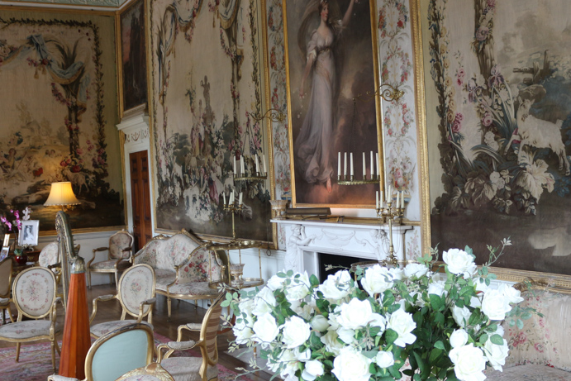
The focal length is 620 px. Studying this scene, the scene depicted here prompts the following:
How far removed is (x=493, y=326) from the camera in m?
1.49

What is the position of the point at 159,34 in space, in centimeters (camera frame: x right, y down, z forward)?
(-213, -263, 1031)

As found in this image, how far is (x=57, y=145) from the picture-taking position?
450 inches

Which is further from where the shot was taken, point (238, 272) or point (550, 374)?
point (238, 272)

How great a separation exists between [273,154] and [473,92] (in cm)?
303

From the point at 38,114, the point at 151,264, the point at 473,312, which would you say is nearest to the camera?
the point at 473,312

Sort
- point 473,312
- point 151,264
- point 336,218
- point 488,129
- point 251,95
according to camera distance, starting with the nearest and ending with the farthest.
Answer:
point 473,312, point 488,129, point 336,218, point 251,95, point 151,264

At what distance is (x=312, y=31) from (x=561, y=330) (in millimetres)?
3775

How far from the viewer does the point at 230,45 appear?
26.2 ft

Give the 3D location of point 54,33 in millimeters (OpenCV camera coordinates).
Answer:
(-4346, -2958, 11492)

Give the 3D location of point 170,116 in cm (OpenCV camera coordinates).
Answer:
(-187, -121, 994)

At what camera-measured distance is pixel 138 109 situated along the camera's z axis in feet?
36.5

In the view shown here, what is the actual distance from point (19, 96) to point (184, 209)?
420 centimetres

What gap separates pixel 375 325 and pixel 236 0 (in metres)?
6.99

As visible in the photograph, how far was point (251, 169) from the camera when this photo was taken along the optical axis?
24.4 feet

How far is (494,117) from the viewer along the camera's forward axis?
14.0 feet

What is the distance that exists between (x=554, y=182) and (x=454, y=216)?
0.91 metres

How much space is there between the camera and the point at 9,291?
23.9 ft

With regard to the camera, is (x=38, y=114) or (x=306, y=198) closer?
(x=306, y=198)

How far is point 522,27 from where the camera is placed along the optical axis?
405 cm

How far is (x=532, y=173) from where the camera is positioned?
404 centimetres

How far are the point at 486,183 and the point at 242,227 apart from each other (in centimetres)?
407

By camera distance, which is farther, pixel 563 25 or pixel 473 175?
pixel 473 175
